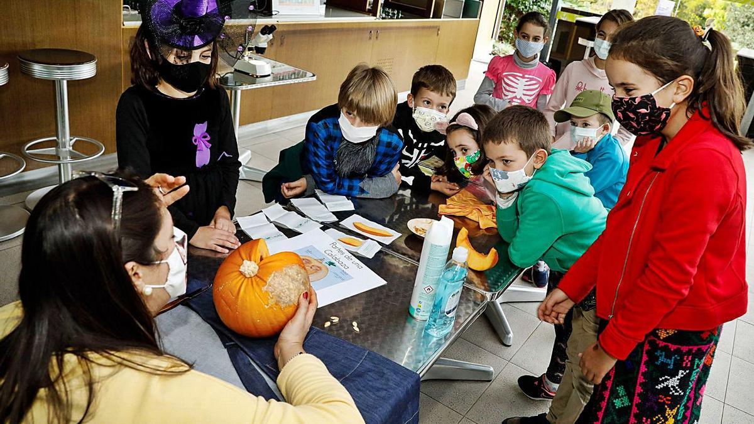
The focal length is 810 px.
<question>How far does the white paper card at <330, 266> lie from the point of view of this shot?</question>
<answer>200.5 centimetres</answer>
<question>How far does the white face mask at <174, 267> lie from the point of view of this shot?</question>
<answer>158.7 centimetres</answer>
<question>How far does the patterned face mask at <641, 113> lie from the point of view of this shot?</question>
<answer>174.4 centimetres</answer>
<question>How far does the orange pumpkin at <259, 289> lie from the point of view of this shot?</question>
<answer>167.6 centimetres</answer>
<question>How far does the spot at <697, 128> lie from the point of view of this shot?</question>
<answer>168.5 centimetres</answer>
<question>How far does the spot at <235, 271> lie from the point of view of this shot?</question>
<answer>173.2 centimetres</answer>
